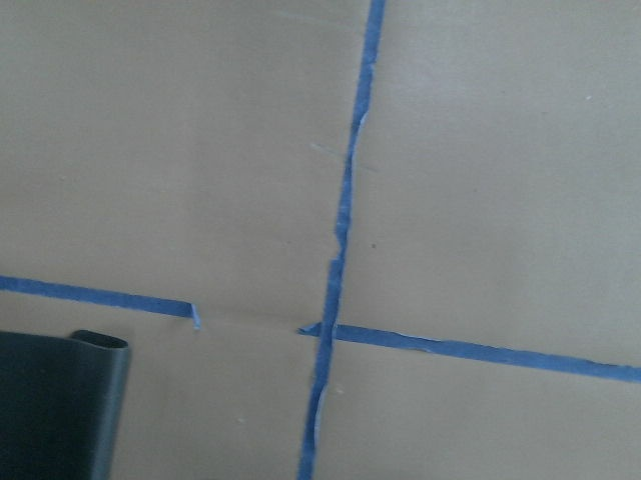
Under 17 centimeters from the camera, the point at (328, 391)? nope
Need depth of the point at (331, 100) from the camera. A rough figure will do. The point at (331, 100) is at a depth of 31 centimeters.
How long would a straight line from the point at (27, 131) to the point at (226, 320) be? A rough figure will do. The distance separating the point at (27, 131) and the point at (226, 320) is roughly 19 centimeters.
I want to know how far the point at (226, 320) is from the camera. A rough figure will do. The distance between the lens and the point at (226, 320) is 30 centimeters.
